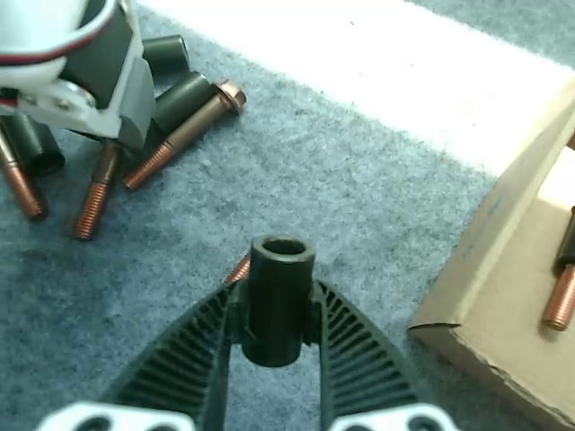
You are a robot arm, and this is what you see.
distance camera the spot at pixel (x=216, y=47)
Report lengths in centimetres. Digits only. 23.1
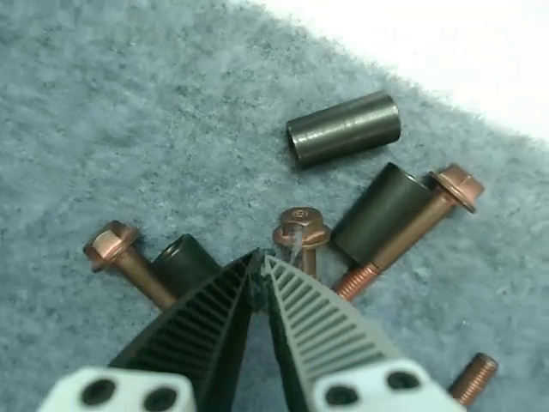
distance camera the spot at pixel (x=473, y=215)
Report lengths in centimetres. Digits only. 15.4
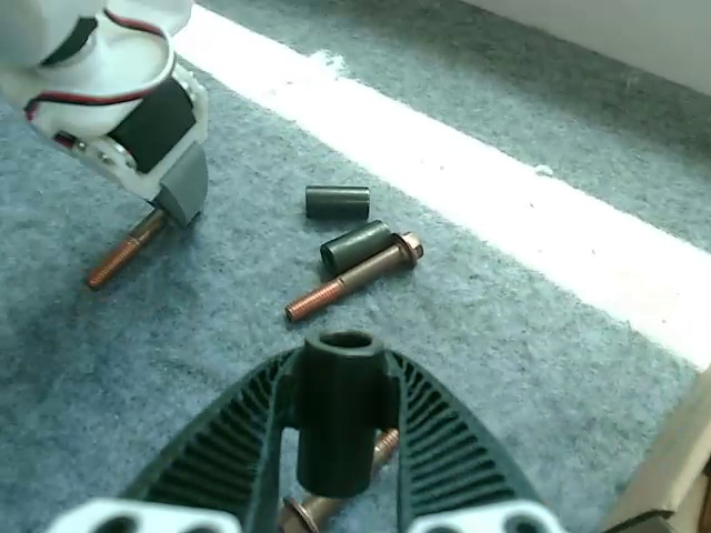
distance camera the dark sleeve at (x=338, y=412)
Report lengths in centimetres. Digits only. 11.6
